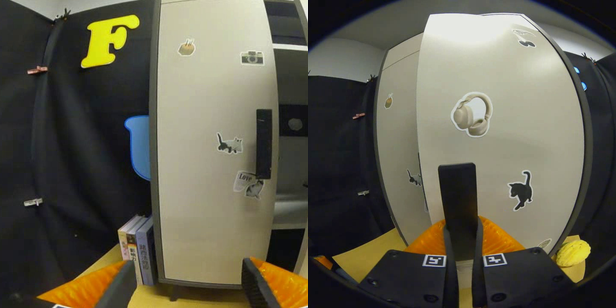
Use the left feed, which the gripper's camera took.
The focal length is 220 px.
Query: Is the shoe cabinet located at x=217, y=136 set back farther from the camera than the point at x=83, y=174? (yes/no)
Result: no
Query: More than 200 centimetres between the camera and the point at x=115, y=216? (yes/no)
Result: no
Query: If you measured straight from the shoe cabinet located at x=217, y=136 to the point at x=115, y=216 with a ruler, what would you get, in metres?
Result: 0.752 metres
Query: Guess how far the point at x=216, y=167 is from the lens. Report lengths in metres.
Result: 0.439 metres
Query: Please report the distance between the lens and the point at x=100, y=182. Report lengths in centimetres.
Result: 99.3 centimetres
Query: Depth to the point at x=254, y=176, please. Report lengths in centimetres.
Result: 41.1 centimetres
